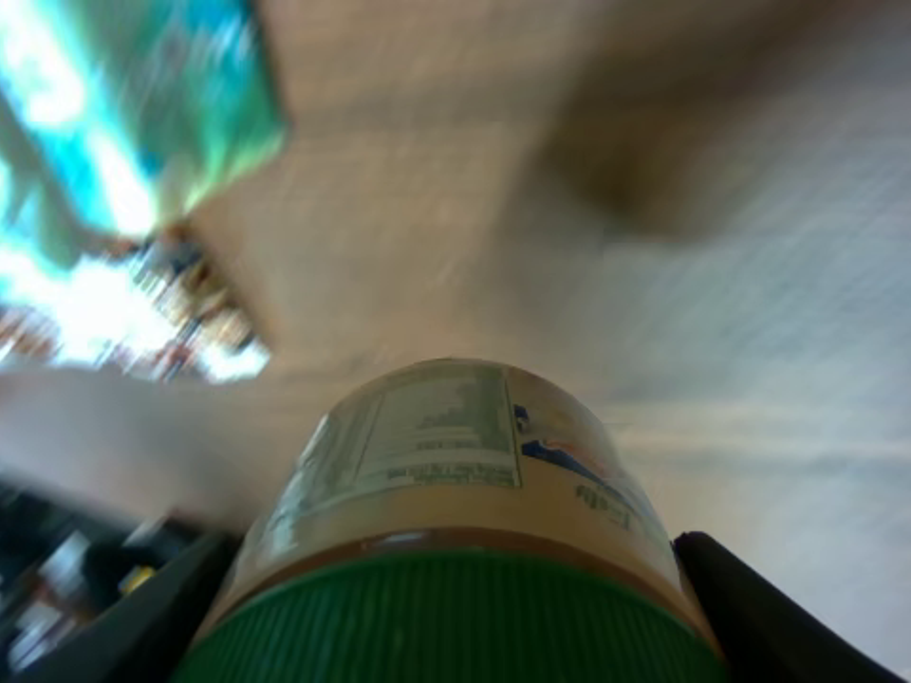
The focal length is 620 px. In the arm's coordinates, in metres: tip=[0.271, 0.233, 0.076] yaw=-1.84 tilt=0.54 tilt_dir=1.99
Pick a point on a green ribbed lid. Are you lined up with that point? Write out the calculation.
Green ribbed lid: pixel (446, 615)
Going straight down, the gripper lands at: (625, 265)
Offset right in the image ≈ 0.006 m, ignoring height (the point only appears left of the landing spot because of the viewpoint)
Offset up in the image ≈ 0.033 m, ignoring height (the point only appears below the landing spot because of the viewpoint)
Image right, in the arm's axes = (cos(yaw), sin(yaw)) = (cos(-1.84), sin(-1.84)) = (-0.266, -0.964)
Image up, in the arm's axes = (-sin(yaw), cos(yaw)) = (0.964, -0.266)
Move = offset right · image right + offset up · image up = 0.006 · (-0.266, -0.964) + 0.033 · (0.964, -0.266) = (0.030, -0.015) m
Target = tip + move = (0.271, 0.233) + (0.030, -0.015) = (0.301, 0.218) m
Length of the move = √(0.030² + (-0.015)²) = 0.034 m
Lined up (within 0.02 m)? 0.034 ≥ 0.02, so no
